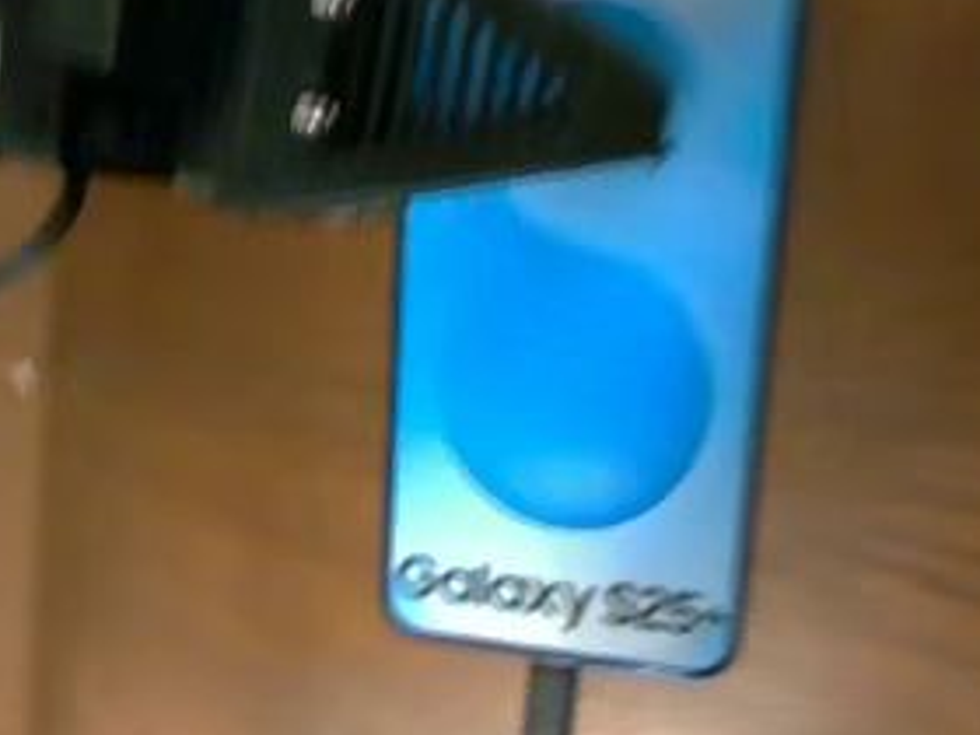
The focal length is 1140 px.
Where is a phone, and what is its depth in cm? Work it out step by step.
Position in the image: (586, 281)
Edges: (403, 238), (777, 258)
Size in pixels = sqrt((777 - 403)^2 + (258 - 238)^2) = 375 px
True size: about 7.4 cm
Distance = focal length * true size / size in pixels = 1140 * 7.4 / 375 = 22.5 cm
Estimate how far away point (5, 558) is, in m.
0.839
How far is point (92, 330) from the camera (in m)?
0.762
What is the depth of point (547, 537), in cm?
22.5
